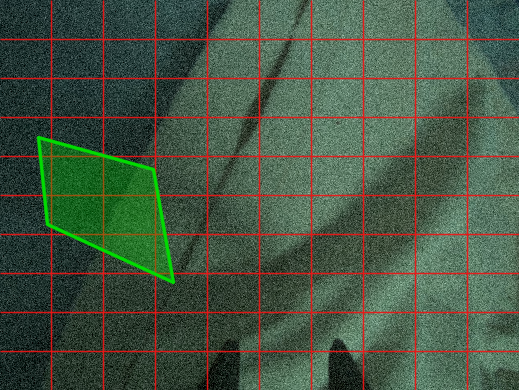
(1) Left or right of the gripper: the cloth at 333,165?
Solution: Right.
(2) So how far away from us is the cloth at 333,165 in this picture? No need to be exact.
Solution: 5 in.
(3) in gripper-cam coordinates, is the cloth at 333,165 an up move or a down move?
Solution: Up.
